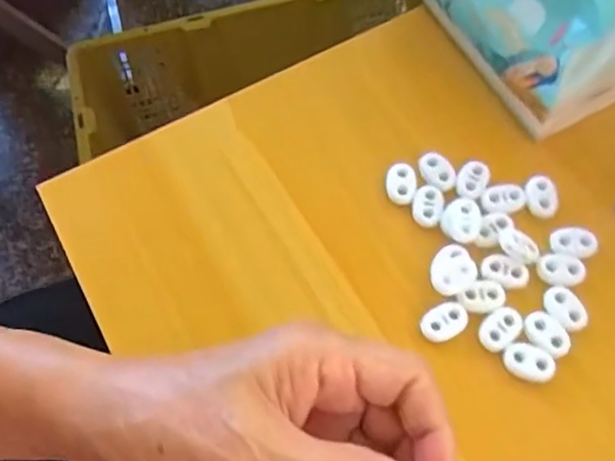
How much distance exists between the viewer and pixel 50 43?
32.40 inches

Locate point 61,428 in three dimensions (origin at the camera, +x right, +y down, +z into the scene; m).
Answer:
(-0.091, 0.073, 0.234)

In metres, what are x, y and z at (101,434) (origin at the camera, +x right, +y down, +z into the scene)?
(-0.073, 0.073, 0.225)

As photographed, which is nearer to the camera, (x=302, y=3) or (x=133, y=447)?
(x=133, y=447)

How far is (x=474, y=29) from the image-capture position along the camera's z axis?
1.105 ft

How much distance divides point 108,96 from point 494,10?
0.61 metres

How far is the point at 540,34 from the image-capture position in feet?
1.00

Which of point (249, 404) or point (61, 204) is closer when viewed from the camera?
point (249, 404)

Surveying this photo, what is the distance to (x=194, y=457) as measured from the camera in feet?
0.69

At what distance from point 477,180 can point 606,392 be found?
116mm

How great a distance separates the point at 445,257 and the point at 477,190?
45 mm

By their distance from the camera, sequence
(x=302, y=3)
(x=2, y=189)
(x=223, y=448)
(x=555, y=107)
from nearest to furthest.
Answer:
(x=223, y=448) < (x=555, y=107) < (x=302, y=3) < (x=2, y=189)

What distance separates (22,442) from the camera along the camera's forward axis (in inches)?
9.95

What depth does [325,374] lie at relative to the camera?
224 millimetres

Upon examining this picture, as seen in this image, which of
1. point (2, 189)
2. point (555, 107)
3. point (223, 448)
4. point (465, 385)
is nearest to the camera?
point (223, 448)

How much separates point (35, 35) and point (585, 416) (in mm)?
785

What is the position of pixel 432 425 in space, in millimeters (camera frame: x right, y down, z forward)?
(44, 68, 220)

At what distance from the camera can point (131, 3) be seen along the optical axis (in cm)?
111.2

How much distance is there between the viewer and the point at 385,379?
225mm

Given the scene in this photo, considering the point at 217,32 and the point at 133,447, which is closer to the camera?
the point at 133,447

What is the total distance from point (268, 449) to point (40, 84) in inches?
37.92

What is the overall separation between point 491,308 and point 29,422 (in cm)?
20.3

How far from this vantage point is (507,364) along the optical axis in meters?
0.29
